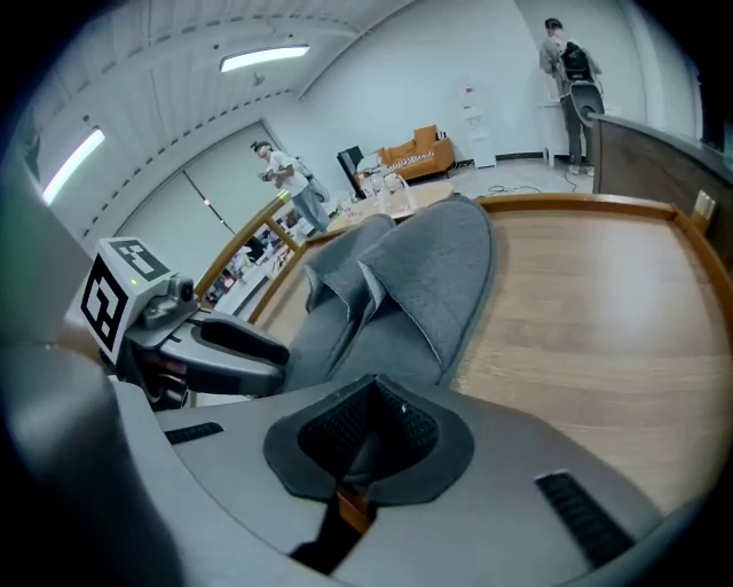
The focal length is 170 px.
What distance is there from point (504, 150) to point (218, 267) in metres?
3.25

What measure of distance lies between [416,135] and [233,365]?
3.33m

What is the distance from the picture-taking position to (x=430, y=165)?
6.652 ft

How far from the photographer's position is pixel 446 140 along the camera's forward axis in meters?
1.98

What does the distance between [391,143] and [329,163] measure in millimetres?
1384

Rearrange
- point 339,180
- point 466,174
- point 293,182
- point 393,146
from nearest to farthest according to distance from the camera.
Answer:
1. point 293,182
2. point 466,174
3. point 393,146
4. point 339,180

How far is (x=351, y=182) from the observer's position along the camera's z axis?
10.614 ft

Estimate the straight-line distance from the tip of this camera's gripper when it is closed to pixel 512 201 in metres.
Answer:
0.22

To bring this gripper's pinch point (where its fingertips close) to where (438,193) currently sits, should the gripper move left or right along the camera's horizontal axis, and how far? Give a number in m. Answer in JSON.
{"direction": "right", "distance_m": 0.327}

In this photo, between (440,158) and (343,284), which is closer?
(343,284)

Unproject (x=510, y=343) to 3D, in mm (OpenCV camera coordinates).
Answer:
(90, 34, 97)

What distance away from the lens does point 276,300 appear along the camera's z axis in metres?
0.32

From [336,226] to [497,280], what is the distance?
1.25 metres

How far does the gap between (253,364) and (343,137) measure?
4.21 m

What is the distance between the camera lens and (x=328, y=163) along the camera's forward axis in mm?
3088

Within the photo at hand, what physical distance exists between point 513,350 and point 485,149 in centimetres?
285.4

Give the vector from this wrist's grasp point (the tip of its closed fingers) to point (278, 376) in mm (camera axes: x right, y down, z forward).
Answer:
(-68, 11, 9)

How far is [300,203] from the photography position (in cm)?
186.3

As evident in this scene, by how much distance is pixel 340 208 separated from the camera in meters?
1.06

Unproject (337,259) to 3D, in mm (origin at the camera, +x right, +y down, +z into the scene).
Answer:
(-43, -37, 189)

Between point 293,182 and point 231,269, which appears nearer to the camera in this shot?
point 293,182

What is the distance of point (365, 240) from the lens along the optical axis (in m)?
0.20

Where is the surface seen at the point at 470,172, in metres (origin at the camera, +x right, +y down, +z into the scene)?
(1.298, -1.668, 1.945)

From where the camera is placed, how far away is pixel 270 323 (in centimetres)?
27.8

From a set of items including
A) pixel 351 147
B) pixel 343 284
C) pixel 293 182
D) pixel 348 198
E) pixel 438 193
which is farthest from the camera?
pixel 351 147
